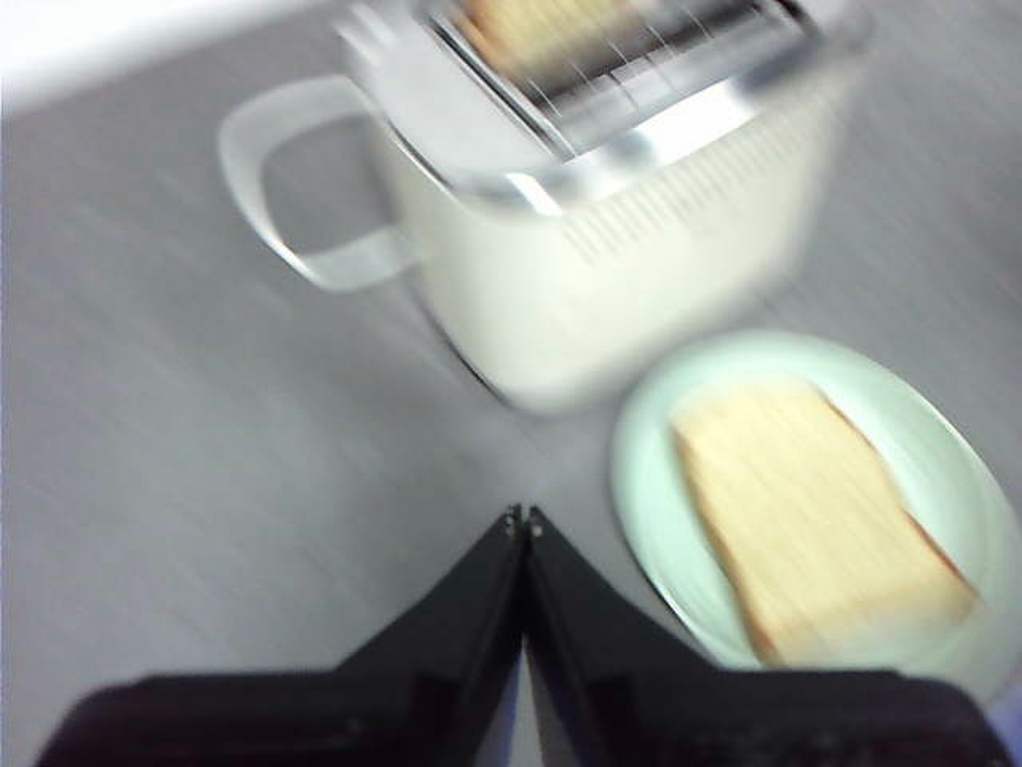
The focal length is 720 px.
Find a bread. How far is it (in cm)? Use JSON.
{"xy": [832, 568], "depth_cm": 38.4}
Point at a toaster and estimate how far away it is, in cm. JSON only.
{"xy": [598, 200], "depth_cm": 32.4}
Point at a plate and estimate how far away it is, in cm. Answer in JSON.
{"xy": [952, 496], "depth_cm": 40.8}
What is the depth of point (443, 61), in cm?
36.6
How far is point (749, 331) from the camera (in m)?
0.487
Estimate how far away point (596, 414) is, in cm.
46.0
